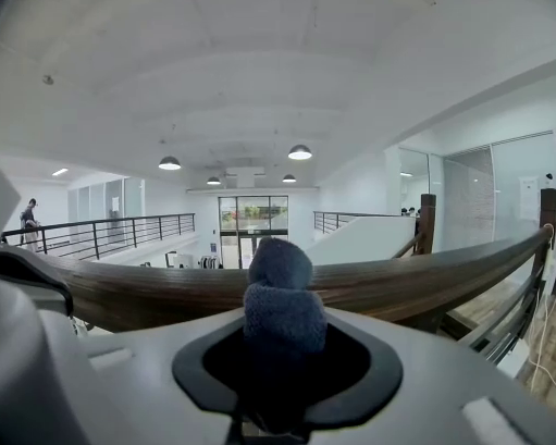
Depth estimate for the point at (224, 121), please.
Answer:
Roughly 377 cm from the viewpoint.
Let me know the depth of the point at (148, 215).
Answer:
It's about 473 cm away.
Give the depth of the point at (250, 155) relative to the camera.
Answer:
It's about 586 cm away.
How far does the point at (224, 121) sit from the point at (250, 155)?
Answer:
I get 212 cm.
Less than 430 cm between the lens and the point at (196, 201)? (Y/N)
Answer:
N.
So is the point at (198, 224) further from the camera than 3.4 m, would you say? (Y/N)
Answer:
Y.
